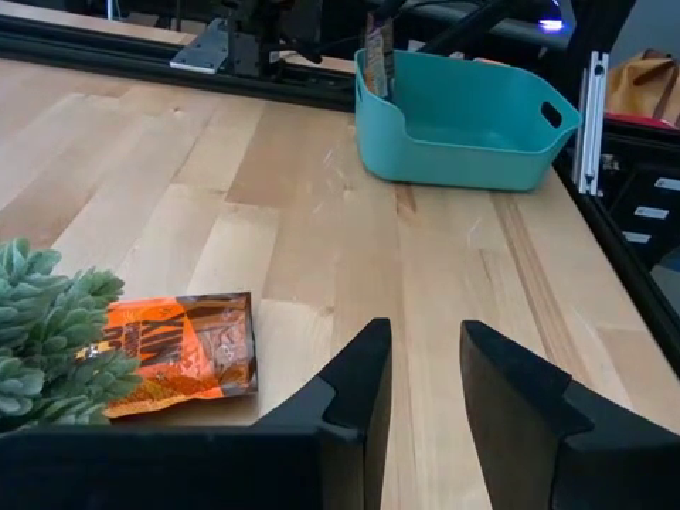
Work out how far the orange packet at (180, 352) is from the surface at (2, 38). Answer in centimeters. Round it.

48 cm

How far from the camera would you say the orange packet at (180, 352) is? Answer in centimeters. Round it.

24 cm

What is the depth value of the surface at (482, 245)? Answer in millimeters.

373 mm

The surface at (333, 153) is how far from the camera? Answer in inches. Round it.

18 in

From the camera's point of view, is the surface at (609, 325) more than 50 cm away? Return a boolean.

false

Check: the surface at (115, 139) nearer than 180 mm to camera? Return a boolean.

false

